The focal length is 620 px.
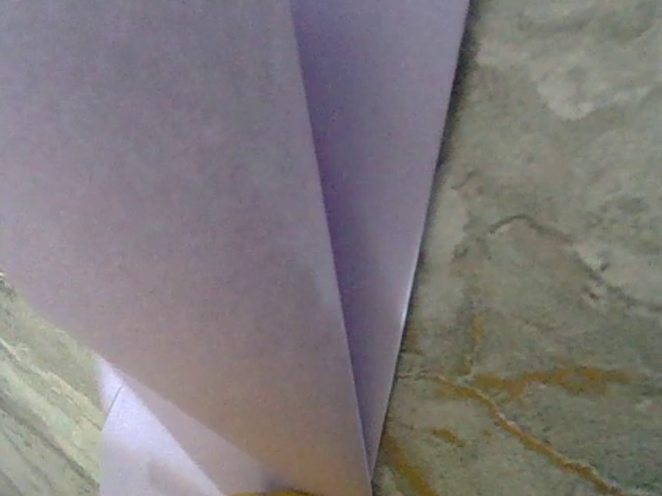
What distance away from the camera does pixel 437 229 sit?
2.62 inches

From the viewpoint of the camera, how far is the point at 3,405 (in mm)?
140

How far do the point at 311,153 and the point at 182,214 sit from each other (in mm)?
15

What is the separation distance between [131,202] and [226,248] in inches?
0.43

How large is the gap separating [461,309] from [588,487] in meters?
0.02

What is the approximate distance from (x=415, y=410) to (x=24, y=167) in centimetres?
5.1

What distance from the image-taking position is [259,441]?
3.11 inches

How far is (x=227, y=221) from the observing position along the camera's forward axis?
2.55 inches

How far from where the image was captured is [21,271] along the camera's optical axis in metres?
0.07

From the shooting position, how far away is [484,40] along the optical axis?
60 mm

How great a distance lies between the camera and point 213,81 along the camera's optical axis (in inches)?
2.34

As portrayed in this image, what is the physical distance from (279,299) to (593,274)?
0.104ft

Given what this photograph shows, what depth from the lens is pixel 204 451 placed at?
94 mm

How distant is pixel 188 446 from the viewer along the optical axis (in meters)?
0.10

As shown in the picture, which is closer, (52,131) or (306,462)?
(52,131)

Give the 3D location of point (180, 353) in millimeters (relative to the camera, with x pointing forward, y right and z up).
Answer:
(72, -18, -13)

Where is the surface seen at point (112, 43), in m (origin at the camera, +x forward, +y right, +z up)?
(0.056, -0.020, 0.019)

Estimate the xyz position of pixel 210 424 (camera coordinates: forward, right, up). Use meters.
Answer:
(0.079, -0.016, -0.023)

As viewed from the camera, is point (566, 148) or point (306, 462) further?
point (306, 462)

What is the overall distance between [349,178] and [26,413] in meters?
0.11
